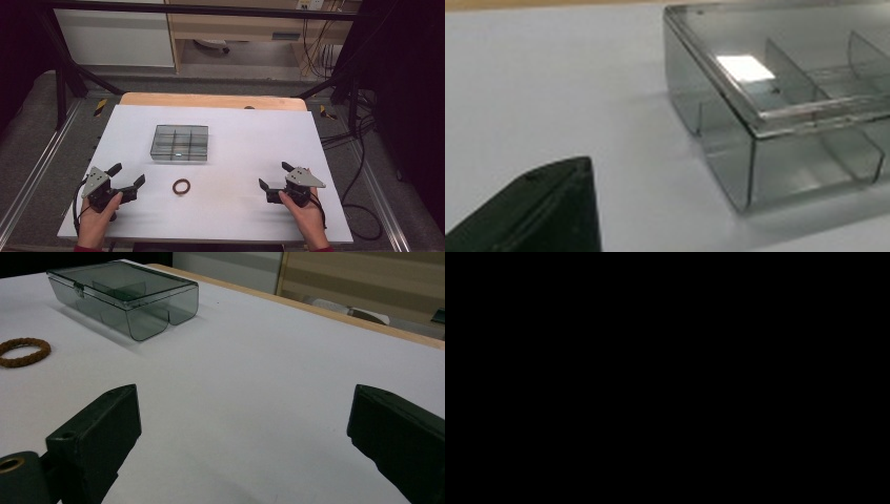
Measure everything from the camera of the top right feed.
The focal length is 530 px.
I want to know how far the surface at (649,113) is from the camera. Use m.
0.287 meters.
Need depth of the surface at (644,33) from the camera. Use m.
0.377 meters.
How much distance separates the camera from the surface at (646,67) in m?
0.332 meters.
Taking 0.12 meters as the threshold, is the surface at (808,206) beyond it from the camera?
Yes.
